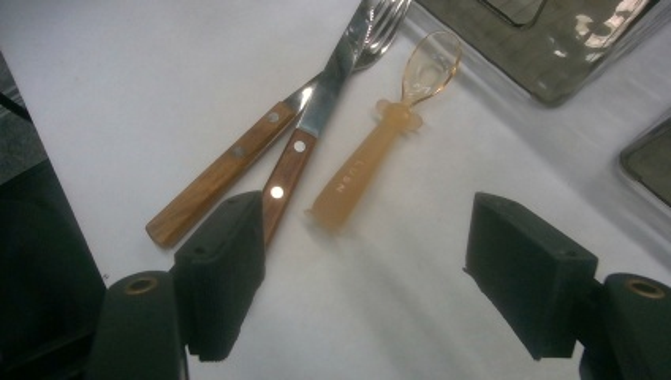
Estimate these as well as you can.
Q: Where in the image can you see the wood-handled knife? It may not be in the frame, in which case answer "unknown".
A: [306, 135]
